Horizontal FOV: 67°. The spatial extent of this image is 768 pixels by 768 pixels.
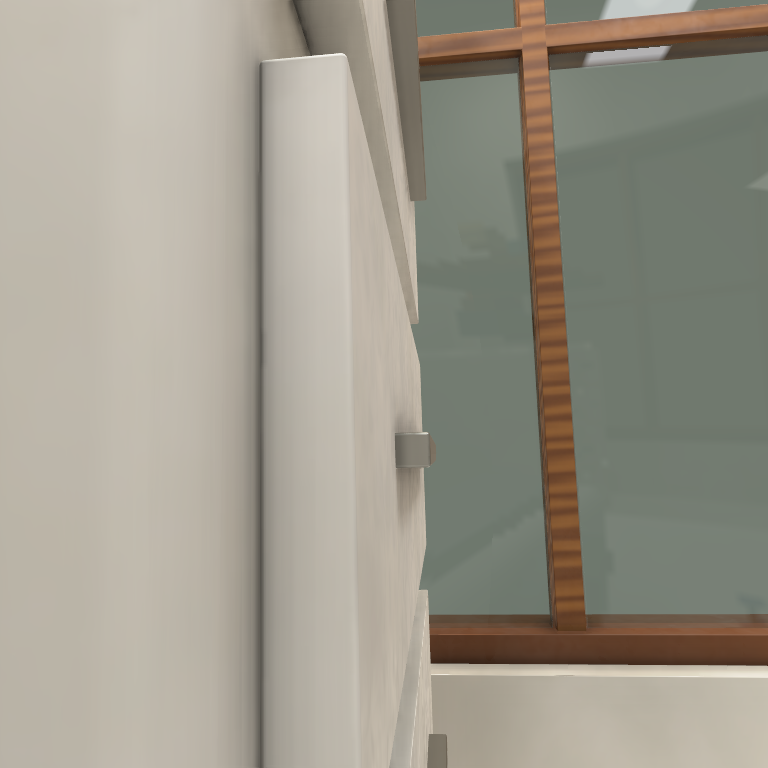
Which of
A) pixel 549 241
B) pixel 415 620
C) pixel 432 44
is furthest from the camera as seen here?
pixel 432 44

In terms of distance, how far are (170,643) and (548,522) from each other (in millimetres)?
1026

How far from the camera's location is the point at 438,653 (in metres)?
1.030

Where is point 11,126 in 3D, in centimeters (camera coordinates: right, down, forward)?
(-9.9, -6.8, 15.4)

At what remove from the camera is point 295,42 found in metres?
0.251

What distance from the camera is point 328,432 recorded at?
17.6 centimetres

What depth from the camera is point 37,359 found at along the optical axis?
14.5cm

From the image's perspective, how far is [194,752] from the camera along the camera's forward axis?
0.142 meters

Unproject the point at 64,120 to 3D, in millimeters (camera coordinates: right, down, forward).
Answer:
(-84, -69, 153)

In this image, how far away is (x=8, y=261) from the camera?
0.490 feet

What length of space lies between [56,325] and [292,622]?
10.4 cm

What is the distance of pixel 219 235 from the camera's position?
0.163 meters

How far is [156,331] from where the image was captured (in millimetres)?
147

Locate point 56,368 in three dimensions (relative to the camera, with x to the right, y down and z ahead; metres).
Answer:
(-0.082, -0.004, 0.145)

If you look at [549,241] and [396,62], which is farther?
[549,241]

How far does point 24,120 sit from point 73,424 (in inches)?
3.27

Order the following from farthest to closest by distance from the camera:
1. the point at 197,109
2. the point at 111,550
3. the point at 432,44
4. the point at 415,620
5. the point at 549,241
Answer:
the point at 432,44 → the point at 549,241 → the point at 415,620 → the point at 197,109 → the point at 111,550

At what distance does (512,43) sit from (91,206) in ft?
4.129

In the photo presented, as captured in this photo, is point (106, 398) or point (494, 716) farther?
point (494, 716)

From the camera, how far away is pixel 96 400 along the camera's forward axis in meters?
0.143

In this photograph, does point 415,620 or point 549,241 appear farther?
point 549,241

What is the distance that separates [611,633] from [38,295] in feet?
3.577

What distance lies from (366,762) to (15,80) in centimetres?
21.7
